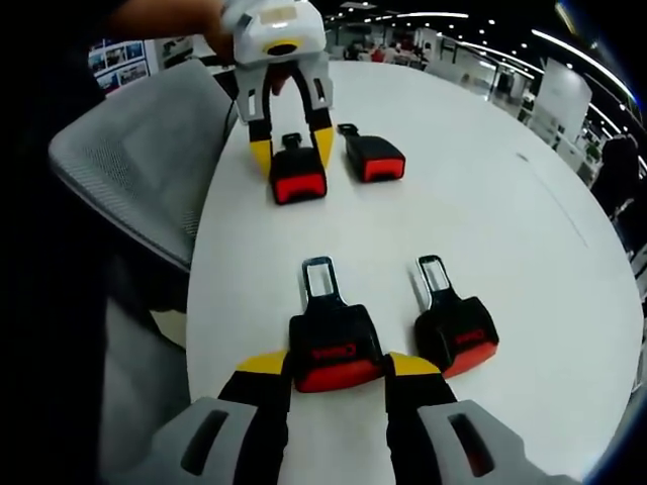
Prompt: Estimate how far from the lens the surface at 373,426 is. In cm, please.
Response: 10.0

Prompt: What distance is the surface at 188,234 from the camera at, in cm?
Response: 19.1

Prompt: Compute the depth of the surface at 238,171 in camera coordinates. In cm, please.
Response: 24.4

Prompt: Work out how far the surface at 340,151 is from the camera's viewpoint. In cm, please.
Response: 26.2

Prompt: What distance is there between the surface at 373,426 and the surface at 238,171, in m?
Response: 0.297

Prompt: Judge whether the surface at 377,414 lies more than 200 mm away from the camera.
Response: no

